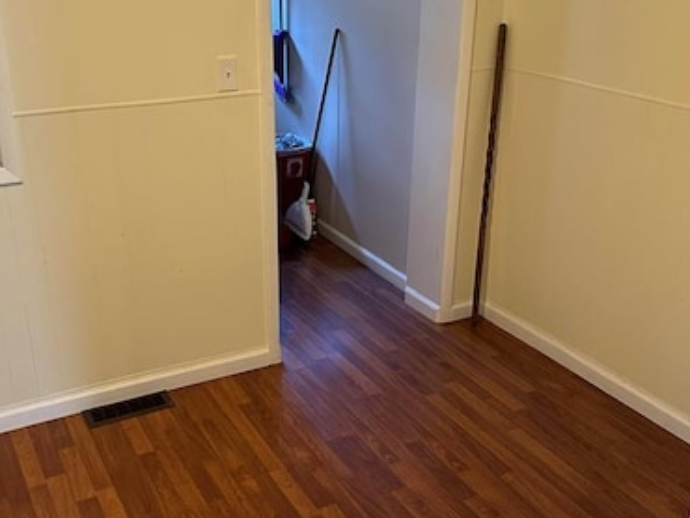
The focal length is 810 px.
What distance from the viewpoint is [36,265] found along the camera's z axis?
268cm

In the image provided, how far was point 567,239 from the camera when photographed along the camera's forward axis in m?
3.18

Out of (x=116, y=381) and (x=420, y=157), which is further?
(x=420, y=157)

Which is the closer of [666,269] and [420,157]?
[666,269]

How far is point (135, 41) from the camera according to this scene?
260 centimetres

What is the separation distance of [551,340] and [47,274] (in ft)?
6.54

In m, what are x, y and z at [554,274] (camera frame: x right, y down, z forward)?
(0.84, 0.07, 3.28)

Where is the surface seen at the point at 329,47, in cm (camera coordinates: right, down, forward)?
(-9, -112, 429)

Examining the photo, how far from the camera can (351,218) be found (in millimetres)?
4397

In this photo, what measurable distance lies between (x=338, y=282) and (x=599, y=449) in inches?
65.8

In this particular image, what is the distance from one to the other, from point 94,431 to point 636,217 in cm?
206

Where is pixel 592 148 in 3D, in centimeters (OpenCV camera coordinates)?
(89, -40, 299)

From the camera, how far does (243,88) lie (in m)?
2.84

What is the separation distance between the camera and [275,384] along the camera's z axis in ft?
10.3

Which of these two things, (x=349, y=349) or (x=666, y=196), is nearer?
(x=666, y=196)

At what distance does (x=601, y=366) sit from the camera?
3.14m

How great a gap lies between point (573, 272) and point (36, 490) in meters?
2.11

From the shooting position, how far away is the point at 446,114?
11.0 ft

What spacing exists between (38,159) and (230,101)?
69 centimetres

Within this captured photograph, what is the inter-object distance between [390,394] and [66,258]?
1.30 metres

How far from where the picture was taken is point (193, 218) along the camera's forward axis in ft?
9.58
